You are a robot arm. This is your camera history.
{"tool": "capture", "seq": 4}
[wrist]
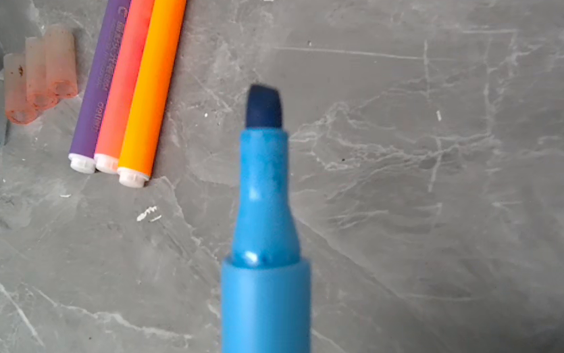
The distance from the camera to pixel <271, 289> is 2.6 inches.
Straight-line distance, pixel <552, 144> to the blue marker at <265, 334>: 5.7 inches.
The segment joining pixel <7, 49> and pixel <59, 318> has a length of 6.7 inches.
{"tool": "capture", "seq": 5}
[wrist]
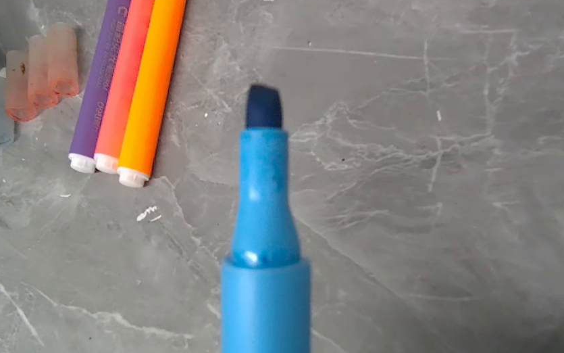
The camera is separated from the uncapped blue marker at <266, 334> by 2.6 inches.
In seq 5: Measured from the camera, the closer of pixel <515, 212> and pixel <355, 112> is pixel <515, 212>.
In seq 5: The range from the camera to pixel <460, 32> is 7.5 inches.
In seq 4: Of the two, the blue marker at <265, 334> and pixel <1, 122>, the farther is pixel <1, 122>.
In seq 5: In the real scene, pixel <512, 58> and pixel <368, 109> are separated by 2.2 inches, point to point.
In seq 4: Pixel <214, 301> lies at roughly 7.5 inches from the camera.
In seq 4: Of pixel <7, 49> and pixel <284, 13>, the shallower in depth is pixel <284, 13>.
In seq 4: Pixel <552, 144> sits 6.6 inches from the camera.
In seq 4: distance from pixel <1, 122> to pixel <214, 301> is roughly 7.1 inches
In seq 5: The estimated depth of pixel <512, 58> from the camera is 7.1 inches.
